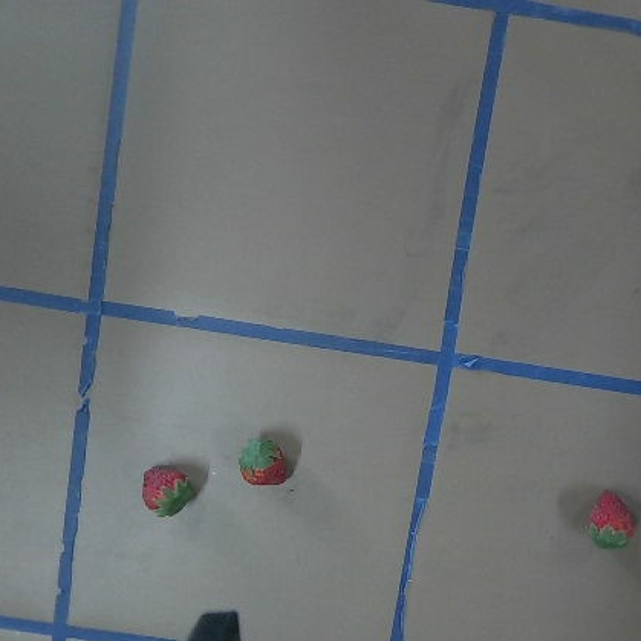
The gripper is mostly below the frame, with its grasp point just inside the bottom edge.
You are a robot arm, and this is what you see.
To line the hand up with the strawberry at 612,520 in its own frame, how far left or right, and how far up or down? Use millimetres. You'd move 131 millimetres to the right and 79 millimetres down.
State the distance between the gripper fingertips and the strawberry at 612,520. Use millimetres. Distance is 354 millimetres.
